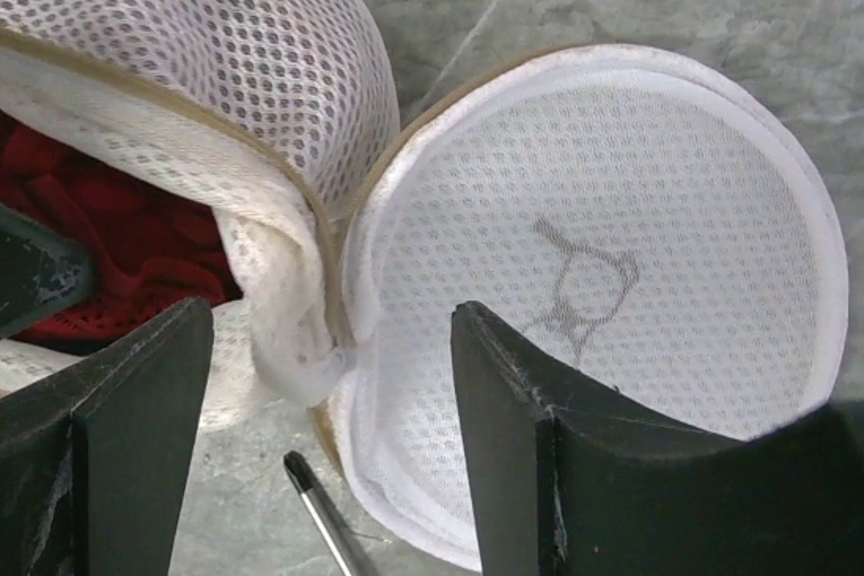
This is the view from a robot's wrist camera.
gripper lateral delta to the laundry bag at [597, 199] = Right: 8cm
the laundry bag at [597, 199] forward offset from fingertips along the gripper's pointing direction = 6cm
